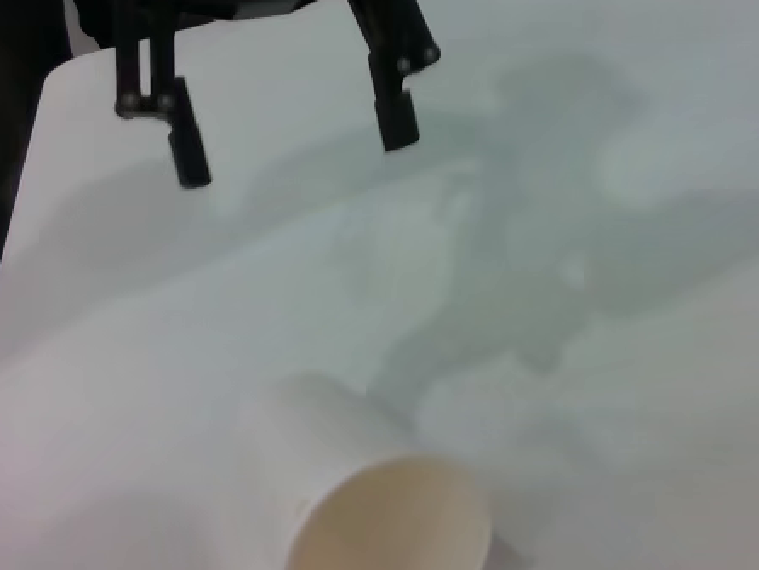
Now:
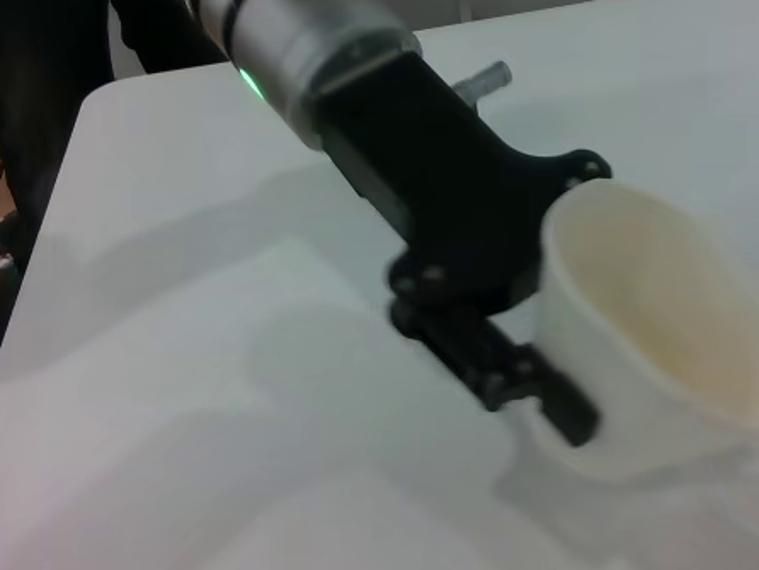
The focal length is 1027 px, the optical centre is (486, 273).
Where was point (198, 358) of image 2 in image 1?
[182, 309]
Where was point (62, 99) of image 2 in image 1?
[24, 93]
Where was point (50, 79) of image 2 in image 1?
[10, 73]
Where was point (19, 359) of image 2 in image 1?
[6, 326]
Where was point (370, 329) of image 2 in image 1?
[349, 267]
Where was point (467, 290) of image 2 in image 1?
moved
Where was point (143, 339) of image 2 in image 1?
[127, 296]
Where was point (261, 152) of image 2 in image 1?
[227, 111]
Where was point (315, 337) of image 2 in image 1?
[296, 280]
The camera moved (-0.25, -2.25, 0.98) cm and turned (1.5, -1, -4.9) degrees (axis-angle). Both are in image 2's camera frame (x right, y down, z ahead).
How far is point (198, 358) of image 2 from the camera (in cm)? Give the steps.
Match in image 1: (182, 309)
Lens distortion: small
Without the rotation = (182, 309) rotated by (-1.5, 1, 4.9) degrees = (198, 310)
Parallax in y = 310 - 358 = -48 px
Pixels from centre = 310 - 273 = 37 px
Depth = (focal length * move down - pixels from centre * move ahead) / parallax = (1027 * (-2.25) - 37 * 0.98) / (-48) = (-2310.75 - 36.26) / (-48) = -2347.01 / (-48) = 48.9 cm
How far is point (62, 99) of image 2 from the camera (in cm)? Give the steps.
Match in image 1: (24, 93)
Lens distortion: small
Without the rotation = (24, 93) rotated by (-1.5, 1, 4.9) degrees = (63, 84)
Parallax in y = 84 - 99 = -15 px
Pixels from centre = 84 - 273 = -189 px
Depth = (focal length * move down - pixels from centre * move ahead) / parallax = (1027 * (-2.25) - (-189) * 0.98) / (-15) = (-2310.75 - (-185.22)) / (-15) = -2125.53 / (-15) = 141.7 cm
